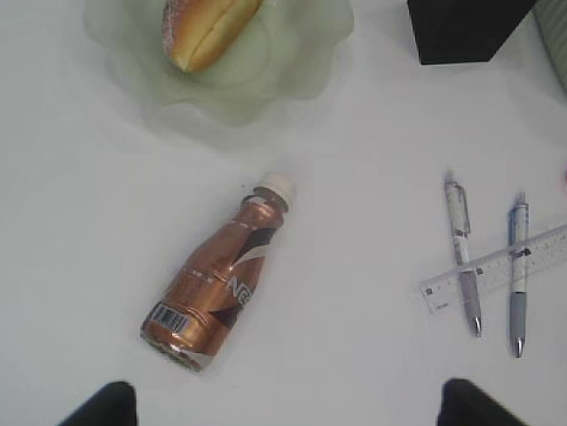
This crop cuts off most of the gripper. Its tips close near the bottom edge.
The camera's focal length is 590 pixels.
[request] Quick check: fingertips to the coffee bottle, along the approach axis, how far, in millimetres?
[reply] 285
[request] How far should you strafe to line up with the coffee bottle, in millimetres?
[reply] left 46
